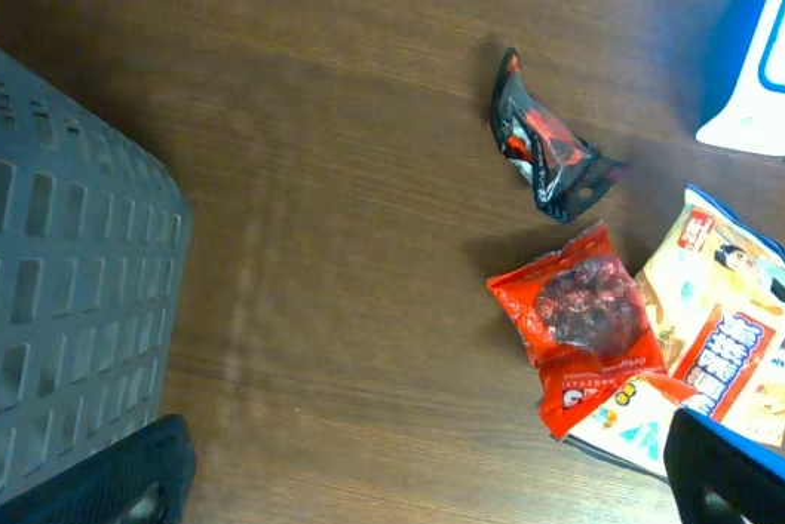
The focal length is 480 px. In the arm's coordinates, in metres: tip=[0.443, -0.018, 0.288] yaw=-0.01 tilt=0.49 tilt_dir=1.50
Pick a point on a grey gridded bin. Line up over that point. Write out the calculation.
Grey gridded bin: pixel (73, 215)
Going straight down, the gripper lands at: (418, 320)
Offset right in the image ≈ -0.162 m
Offset up in the image ≈ 0.059 m
Image right, in the arm's axes = (cos(yaw), sin(yaw)) = (cos(-0.01), sin(-0.01)) = (1.000, -0.010)
Image up, in the arm's axes = (-sin(yaw), cos(yaw)) = (0.010, 1.000)
Move = offset right × image right + offset up × image up = -0.162 × (1.000, -0.010) + 0.059 × (0.010, 1.000) = (-0.161, 0.061) m
Goal = tip + move = (0.443, -0.018) + (-0.161, 0.061) = (0.282, 0.043) m
Length of the move = √((-0.161)² + 0.061²) = 0.172 m
Lined up before the move (within 0.02 m)? 0.172 ≥ 0.02, so no
